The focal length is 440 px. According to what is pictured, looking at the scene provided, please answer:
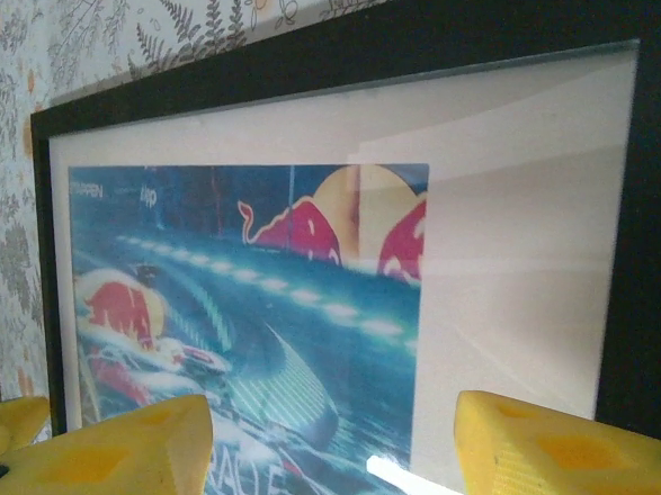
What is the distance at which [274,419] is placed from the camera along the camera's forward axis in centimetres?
18.1

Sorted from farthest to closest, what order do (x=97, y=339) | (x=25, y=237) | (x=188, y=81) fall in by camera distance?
(x=25, y=237) → (x=97, y=339) → (x=188, y=81)

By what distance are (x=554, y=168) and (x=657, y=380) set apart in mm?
52

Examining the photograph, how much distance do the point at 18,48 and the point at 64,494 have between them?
0.497 m

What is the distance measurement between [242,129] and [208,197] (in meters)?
0.038

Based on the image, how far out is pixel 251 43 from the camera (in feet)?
0.592

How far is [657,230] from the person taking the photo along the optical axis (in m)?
0.090

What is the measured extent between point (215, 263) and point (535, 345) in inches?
5.46

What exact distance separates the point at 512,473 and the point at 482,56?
96 millimetres

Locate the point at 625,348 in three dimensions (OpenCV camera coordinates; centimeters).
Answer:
(6.5, 2.2, 9.6)

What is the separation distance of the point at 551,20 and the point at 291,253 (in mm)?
108

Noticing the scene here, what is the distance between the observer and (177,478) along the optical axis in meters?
0.075

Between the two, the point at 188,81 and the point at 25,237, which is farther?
the point at 25,237

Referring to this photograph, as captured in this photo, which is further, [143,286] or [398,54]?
[143,286]

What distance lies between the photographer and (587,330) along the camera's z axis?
106 millimetres

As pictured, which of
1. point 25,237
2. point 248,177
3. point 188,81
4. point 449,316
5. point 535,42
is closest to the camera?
point 535,42

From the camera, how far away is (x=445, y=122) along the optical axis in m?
0.126

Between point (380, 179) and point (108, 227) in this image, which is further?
point (108, 227)

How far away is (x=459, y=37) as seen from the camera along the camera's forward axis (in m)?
0.115

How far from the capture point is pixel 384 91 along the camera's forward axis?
0.138m

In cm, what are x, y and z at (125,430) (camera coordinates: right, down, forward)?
(-3.5, 3.1, 7.4)

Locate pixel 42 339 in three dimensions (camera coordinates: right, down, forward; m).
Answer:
(-0.298, 0.095, 0.448)

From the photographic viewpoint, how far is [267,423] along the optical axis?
184 mm
